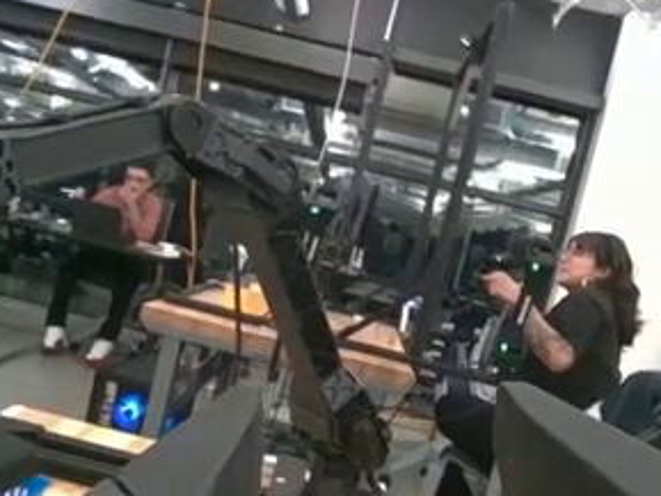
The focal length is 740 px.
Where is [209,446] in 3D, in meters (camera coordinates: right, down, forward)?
(-0.013, 0.022, 0.081)

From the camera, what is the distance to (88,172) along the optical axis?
0.52 metres

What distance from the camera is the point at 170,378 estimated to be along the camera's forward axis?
2.12 m

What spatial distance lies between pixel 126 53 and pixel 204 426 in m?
4.91

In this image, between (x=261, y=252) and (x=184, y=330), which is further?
(x=184, y=330)

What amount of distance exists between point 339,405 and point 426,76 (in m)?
4.25

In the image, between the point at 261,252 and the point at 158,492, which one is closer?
the point at 158,492

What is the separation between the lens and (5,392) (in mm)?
3428

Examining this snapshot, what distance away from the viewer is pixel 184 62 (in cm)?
468.9

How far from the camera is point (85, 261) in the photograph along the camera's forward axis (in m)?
4.20

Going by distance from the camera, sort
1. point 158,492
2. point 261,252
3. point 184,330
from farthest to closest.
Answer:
point 184,330 → point 261,252 → point 158,492

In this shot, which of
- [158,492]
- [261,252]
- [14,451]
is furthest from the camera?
[261,252]

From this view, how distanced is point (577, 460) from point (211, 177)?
1.737ft

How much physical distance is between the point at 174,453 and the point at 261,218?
0.53m

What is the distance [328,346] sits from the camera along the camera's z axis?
68.4 centimetres

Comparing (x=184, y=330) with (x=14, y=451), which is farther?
(x=184, y=330)

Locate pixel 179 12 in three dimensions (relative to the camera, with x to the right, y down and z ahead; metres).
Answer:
(-0.942, -1.460, 4.687)

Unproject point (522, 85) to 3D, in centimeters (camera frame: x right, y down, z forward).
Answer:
(124.1, -104.3, 488.4)

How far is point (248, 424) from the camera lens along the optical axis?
88 millimetres

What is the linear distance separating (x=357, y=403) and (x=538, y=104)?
4528 mm

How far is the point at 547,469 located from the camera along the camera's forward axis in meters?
0.09

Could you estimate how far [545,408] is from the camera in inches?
3.69

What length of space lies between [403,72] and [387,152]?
20.04 inches
